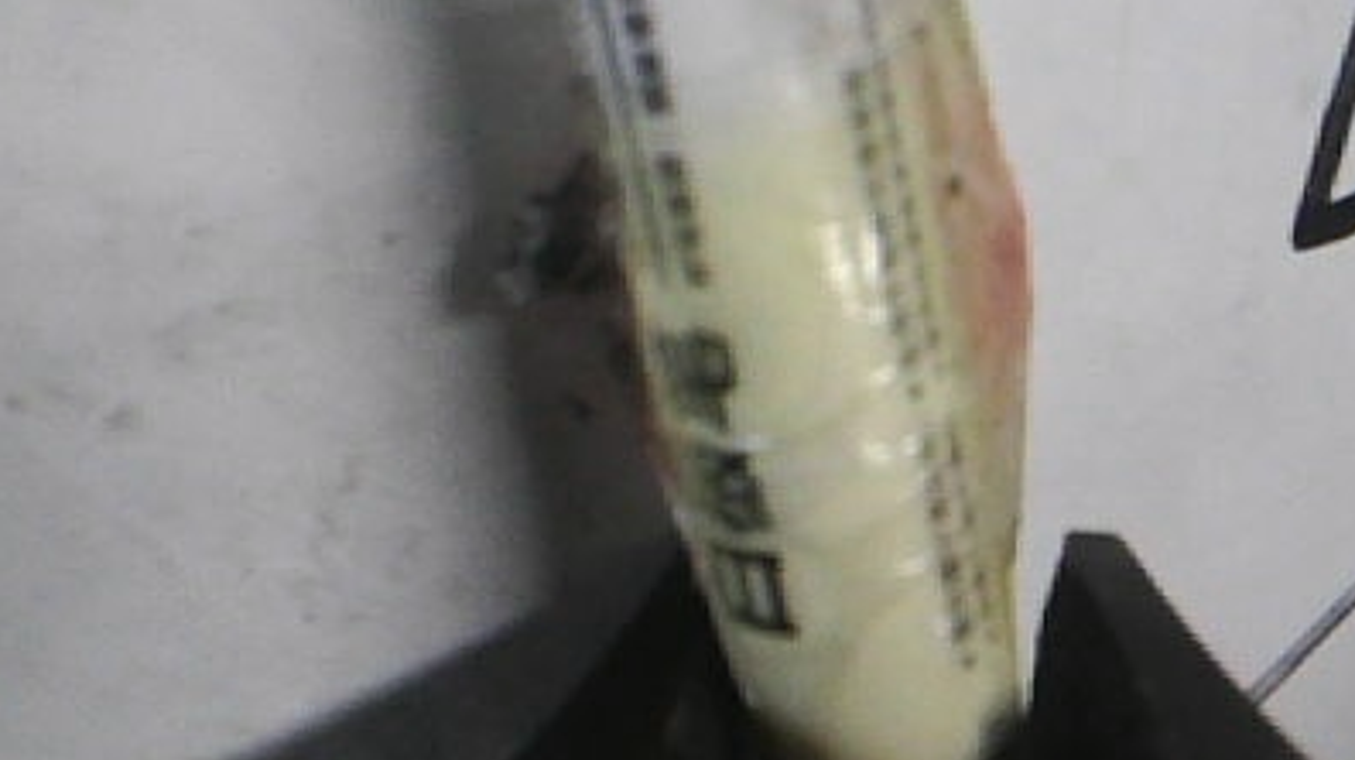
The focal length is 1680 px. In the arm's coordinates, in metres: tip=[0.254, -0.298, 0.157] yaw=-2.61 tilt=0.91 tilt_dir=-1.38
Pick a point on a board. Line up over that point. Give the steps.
Board: at (111, 275)
Where the gripper would land: (892, 651)
Offset right in the picture ≈ -0.053 m
Offset up in the picture ≈ 0.011 m
Picture right, in the arm's axes = (cos(yaw), sin(yaw)) = (cos(-2.61), sin(-2.61)) = (-0.862, -0.507)
Picture up, in the arm's axes = (-sin(yaw), cos(yaw)) = (0.507, -0.862)
Move = offset right · picture right + offset up · picture up = -0.053 · (-0.862, -0.507) + 0.011 · (0.507, -0.862) = (0.051, 0.017) m
Goal = tip + move = (0.254, -0.298) + (0.051, 0.017) = (0.305, -0.281) m
Distance to move = √(0.051² + 0.017²) = 0.054 m
Lined up before the move (within 0.02 m)? 0.054 ≥ 0.02, so no
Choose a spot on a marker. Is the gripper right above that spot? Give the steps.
Marker: at (795, 275)
Where the gripper would land: (892, 651)
Offset right in the picture ≈ -0.023 m
Offset up in the picture ≈ 0.009 m
Picture right, in the arm's axes = (cos(yaw), sin(yaw)) = (cos(-2.61), sin(-2.61)) = (-0.862, -0.507)
Picture up, in the arm's axes = (-sin(yaw), cos(yaw)) = (0.507, -0.862)
Move = offset right · picture right + offset up · picture up = -0.023 · (-0.862, -0.507) + 0.009 · (0.507, -0.862) = (0.024, 0.004) m
Goal = tip + move = (0.254, -0.298) + (0.024, 0.004) = (0.278, -0.294) m
Distance to move = √(0.024² + 0.004²) = 0.024 m
Lined up (within 0.02 m)? 0.024 ≥ 0.02, so no
